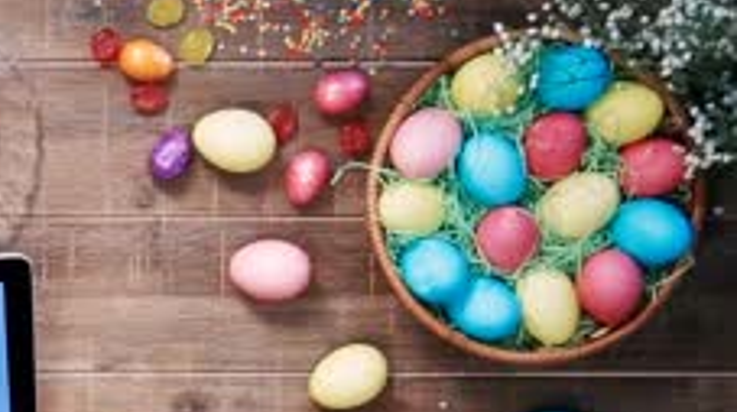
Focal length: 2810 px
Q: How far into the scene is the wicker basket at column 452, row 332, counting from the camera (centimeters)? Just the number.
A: 200.0
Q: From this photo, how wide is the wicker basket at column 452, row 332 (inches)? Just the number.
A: 9.0
